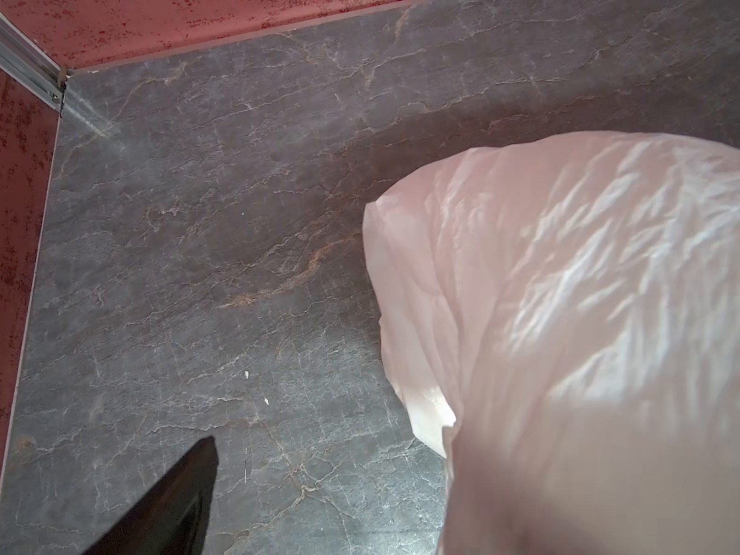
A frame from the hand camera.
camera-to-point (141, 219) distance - 317 mm
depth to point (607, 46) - 339 mm
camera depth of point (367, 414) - 267 mm
